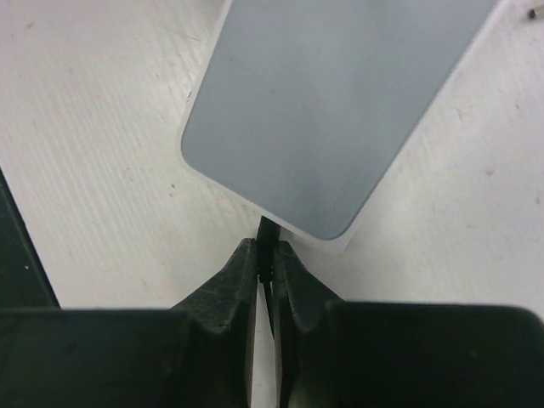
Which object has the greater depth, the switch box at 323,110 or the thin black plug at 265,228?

the thin black plug

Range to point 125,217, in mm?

approximately 161 mm

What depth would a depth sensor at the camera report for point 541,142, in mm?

approximately 130 mm

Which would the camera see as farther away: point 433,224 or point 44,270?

point 44,270

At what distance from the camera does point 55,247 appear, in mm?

approximately 169 mm

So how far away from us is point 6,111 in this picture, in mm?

approximately 163 mm

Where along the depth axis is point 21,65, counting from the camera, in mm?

approximately 158 mm

